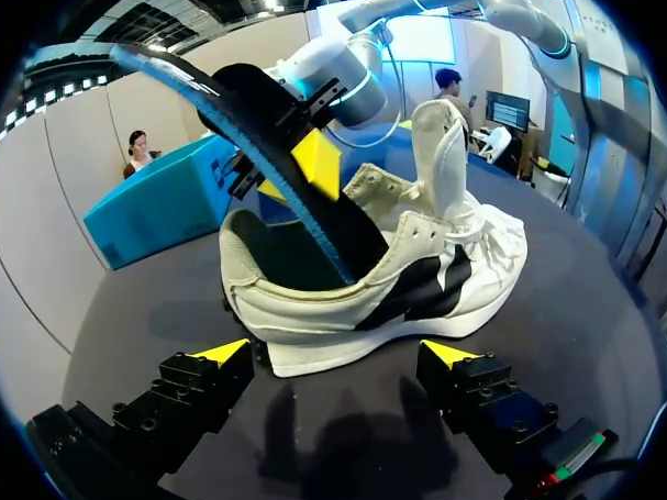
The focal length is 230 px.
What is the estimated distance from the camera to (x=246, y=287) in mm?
124

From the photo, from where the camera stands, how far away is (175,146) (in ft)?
6.322

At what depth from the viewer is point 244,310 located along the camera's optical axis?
13.1 cm

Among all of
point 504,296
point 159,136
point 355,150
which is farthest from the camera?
point 159,136

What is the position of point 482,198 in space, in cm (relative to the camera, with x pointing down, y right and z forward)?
(-9.3, 26.2, 34.1)

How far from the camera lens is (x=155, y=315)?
9.06 inches

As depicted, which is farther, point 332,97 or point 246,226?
point 332,97

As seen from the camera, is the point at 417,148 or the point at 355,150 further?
the point at 355,150

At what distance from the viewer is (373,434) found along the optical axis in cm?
12.2

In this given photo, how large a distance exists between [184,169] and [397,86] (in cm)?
216.8

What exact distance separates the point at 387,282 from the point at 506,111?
106.14 inches

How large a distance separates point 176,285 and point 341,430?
28.1 cm

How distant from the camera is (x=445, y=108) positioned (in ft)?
0.390

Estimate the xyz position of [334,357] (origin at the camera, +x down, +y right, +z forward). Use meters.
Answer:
(0.081, 0.001, 0.161)

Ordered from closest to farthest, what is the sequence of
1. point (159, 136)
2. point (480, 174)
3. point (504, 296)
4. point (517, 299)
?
point (504, 296) → point (517, 299) → point (480, 174) → point (159, 136)

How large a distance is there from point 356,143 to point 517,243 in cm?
60.3

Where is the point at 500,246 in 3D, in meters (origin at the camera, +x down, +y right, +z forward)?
(-0.004, 0.140, 0.159)

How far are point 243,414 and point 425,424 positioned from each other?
13.9cm

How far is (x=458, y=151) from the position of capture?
0.113 metres

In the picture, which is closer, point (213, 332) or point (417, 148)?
point (417, 148)

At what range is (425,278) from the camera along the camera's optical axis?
14.1cm

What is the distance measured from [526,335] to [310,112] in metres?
0.277

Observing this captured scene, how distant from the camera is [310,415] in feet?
0.456
